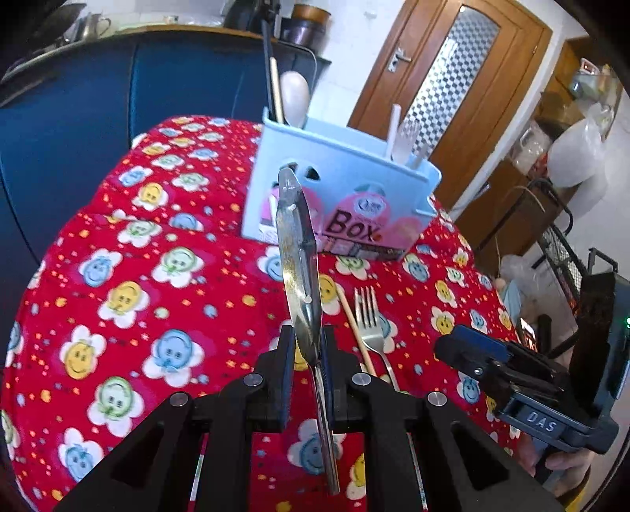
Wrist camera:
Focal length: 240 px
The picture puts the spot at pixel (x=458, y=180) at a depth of 126.4 centimeters.
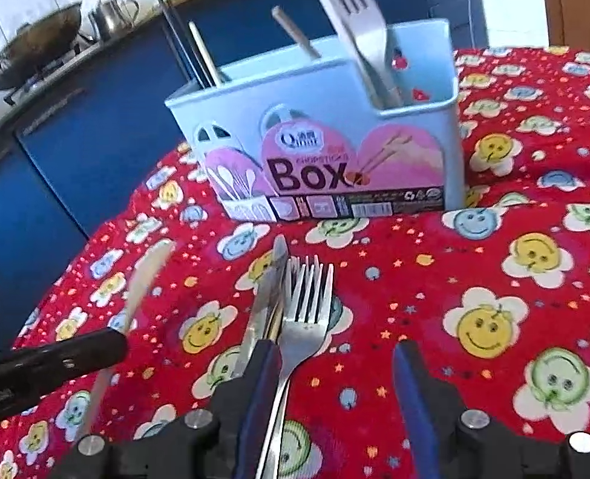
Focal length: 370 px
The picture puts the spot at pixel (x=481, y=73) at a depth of 34.6 centimeters.
